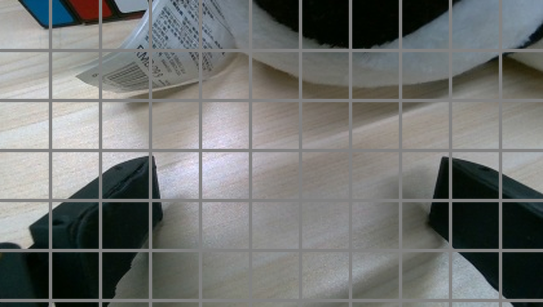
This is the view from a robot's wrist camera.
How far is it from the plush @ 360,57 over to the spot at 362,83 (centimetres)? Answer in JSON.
{"value_cm": 1.8}
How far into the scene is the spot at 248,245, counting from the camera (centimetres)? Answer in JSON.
{"value_cm": 9.9}
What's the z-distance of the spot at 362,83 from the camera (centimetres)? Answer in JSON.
{"value_cm": 9.3}
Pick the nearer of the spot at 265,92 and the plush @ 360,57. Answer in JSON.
{"value": "plush @ 360,57"}
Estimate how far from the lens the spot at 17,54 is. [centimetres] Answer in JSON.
{"value_cm": 13.0}
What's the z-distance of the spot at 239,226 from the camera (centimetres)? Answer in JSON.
{"value_cm": 10.1}
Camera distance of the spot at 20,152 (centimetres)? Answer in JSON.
{"value_cm": 11.0}
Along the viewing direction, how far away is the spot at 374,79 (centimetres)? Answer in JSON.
{"value_cm": 8.8}
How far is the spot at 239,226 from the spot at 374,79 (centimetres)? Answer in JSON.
{"value_cm": 6.8}
